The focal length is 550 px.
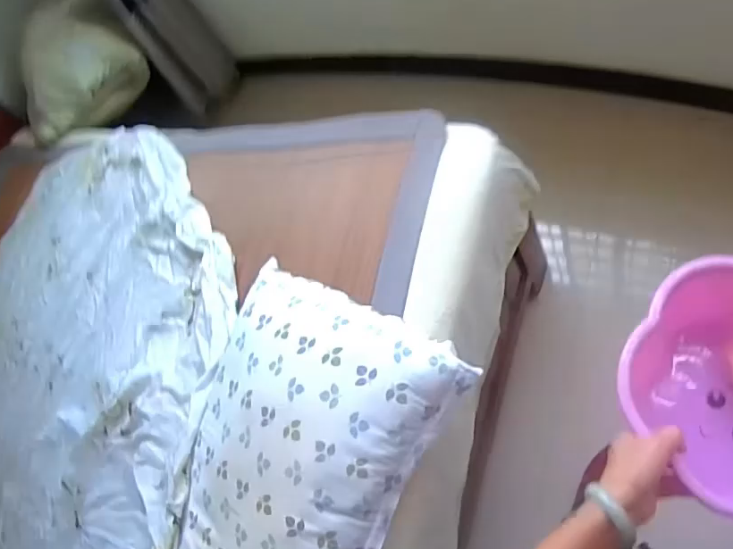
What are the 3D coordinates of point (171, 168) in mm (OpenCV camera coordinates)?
(-495, -245, 1272)

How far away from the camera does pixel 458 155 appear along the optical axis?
91.0 centimetres

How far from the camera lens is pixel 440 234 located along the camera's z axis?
2.839ft

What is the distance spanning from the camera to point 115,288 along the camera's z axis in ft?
4.024

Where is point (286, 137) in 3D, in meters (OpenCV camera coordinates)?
(-0.184, -0.283, 1.148)

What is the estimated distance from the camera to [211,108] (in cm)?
198.3

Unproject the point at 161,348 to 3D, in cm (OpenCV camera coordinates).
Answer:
(-42.9, 13.8, 105.5)

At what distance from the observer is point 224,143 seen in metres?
1.225

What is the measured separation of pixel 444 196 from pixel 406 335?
0.272 meters

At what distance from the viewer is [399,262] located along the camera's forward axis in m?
0.872

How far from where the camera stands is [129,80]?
1843mm

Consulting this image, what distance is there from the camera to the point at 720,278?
48.6cm

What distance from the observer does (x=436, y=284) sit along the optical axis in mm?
839
